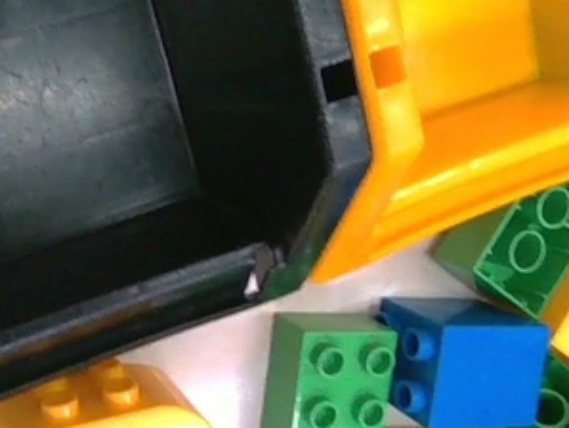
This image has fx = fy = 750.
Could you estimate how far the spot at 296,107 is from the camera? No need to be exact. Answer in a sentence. In camera coordinates, the spot at 296,107 has a depth of 15 cm.
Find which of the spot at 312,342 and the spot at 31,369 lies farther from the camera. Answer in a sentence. Looking at the spot at 312,342 and the spot at 31,369, the one further back is the spot at 312,342.
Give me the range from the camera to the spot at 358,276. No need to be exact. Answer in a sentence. In this image, the depth of the spot at 358,276 is roughly 25 cm.
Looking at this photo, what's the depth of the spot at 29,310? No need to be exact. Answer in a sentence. The distance between the lens and the spot at 29,310 is 16 cm.
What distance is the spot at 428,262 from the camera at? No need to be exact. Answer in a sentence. The camera sees the spot at 428,262 at a depth of 26 cm.
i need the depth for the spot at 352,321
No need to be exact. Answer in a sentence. The range from the camera to the spot at 352,321 is 24 cm.
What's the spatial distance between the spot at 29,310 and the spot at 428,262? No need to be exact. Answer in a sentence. As the crow flies, the spot at 29,310 to the spot at 428,262 is 14 cm.
